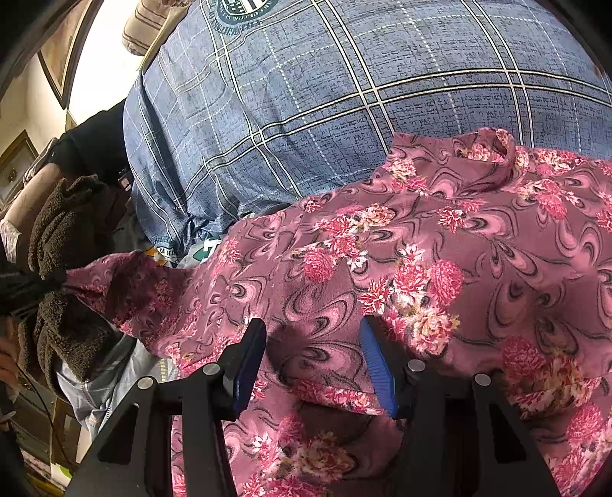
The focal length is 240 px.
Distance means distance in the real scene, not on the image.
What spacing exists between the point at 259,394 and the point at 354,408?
5.3 centimetres

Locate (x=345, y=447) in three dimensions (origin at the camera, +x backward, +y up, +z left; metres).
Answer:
(-0.077, -0.082, -0.016)

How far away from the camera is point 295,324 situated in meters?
0.134

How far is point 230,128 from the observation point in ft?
0.886

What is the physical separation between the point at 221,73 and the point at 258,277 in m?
0.279

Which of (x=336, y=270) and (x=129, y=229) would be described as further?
(x=129, y=229)

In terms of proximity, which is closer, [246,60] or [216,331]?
[216,331]

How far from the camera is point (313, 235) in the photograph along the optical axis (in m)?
0.186

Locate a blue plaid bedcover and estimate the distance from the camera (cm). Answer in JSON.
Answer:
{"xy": [344, 77], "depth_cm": 18.3}

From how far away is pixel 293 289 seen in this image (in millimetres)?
153

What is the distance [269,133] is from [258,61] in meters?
0.100

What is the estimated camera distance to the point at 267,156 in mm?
272

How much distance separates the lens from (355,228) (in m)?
0.167

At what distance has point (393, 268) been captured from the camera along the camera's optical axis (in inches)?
4.95

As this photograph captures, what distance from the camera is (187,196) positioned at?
37.4 cm

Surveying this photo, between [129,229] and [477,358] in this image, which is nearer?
[477,358]

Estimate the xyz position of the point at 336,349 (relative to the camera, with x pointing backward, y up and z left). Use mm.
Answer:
(-114, -46, -14)

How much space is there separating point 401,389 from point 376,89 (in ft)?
0.780

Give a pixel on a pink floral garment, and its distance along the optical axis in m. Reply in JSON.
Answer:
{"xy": [420, 249], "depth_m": 0.123}
